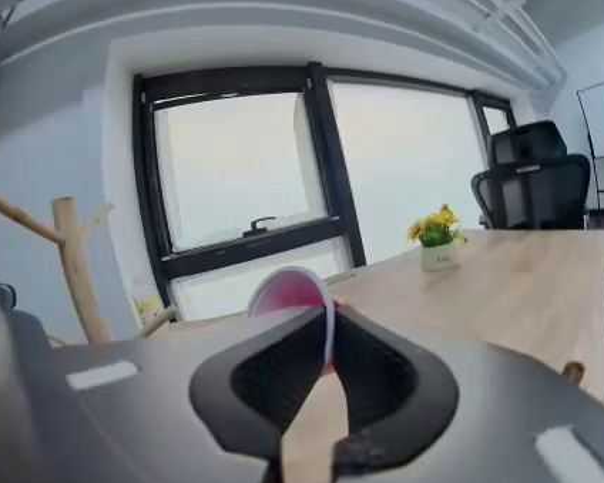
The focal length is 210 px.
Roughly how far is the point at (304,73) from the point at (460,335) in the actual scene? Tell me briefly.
128.3 cm
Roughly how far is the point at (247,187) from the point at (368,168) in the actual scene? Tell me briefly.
67.8 cm
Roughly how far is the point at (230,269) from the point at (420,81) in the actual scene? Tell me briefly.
179.8 cm
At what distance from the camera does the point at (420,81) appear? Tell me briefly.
It's about 117.7 cm away.
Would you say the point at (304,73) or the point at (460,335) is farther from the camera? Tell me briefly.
The point at (304,73) lies farther out.
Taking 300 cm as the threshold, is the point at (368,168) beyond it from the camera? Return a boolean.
False
